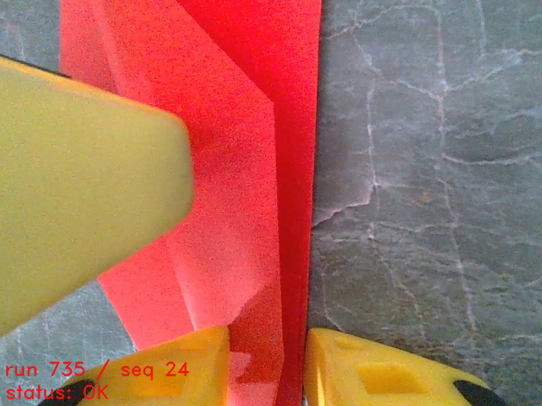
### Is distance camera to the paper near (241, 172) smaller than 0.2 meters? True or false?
true

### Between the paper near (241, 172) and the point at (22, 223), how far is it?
A string stretched from the point at (22, 223) to the paper near (241, 172) would measure 0.055 meters.

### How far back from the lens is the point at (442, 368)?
Along the camera's viewing axis, the point at (442, 368) is 0.068 meters out.

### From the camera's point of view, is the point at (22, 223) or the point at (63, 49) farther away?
Of the point at (63, 49) and the point at (22, 223), the one farther from the camera is the point at (63, 49).

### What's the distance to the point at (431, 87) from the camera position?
The depth of the point at (431, 87) is 0.073 meters.

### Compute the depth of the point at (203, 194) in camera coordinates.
The point at (203, 194) has a depth from the camera of 0.091 meters.

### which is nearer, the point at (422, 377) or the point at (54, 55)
Out of the point at (422, 377) and the point at (54, 55), closest to the camera is the point at (422, 377).

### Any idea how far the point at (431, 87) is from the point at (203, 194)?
The point at (431, 87) and the point at (203, 194) are 0.057 meters apart.

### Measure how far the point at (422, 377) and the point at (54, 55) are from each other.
The straight-line distance between the point at (422, 377) and the point at (54, 55) is 0.148 meters.

